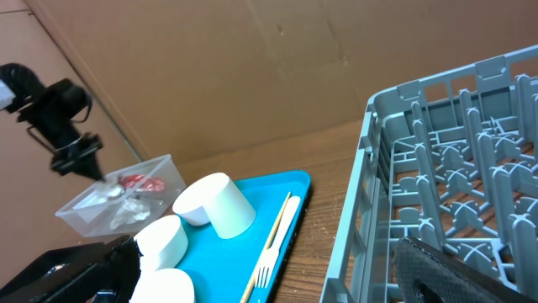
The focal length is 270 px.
the teal tray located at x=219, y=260 horizontal offset from tool tip = 7.1 centimeters to the left
remaining stroke from the gripper tips to the teal tray = 22.8 centimeters
